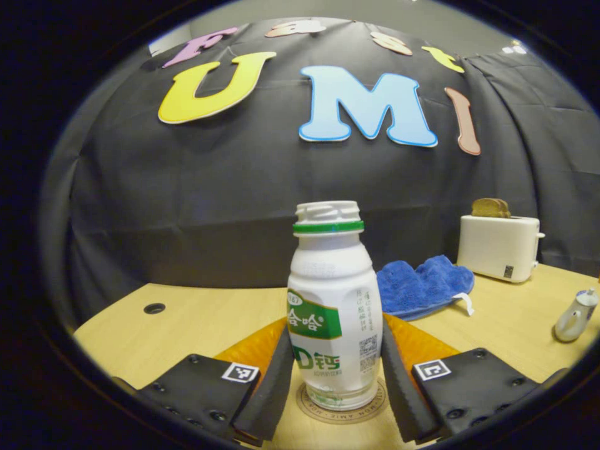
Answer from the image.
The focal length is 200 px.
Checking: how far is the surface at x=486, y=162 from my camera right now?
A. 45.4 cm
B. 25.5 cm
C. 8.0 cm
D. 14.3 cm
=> A.
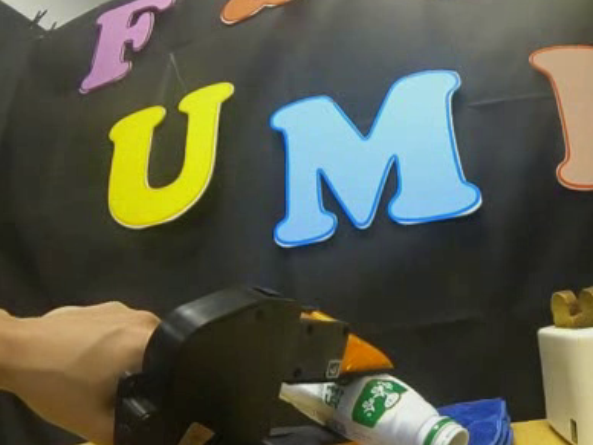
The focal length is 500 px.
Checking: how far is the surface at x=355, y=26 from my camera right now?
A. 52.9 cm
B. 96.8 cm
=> B.
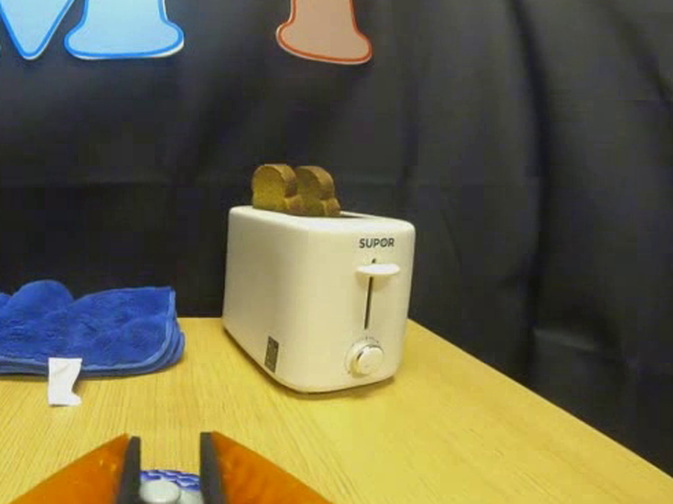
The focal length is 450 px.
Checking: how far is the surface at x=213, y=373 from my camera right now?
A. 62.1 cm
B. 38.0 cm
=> B.
